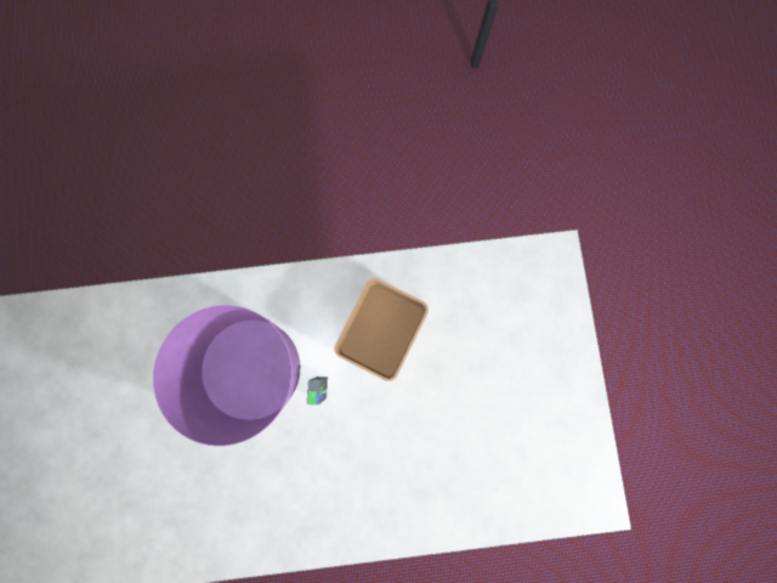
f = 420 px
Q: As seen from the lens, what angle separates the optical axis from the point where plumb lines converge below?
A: 7°
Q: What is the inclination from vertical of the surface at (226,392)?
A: 90°
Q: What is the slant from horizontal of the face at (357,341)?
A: 0°
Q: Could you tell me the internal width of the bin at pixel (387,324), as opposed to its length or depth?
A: 13.2 cm
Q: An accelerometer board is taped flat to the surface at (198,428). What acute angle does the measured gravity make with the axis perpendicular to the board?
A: 84°
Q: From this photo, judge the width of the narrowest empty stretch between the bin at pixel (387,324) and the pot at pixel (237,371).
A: 7.8 cm
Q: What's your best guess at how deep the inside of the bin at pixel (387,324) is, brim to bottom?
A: 8.1 cm
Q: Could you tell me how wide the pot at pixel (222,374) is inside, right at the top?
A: 25.4 cm
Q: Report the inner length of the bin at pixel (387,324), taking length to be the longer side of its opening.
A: 17.0 cm
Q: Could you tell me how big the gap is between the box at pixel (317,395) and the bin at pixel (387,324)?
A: 5.5 cm
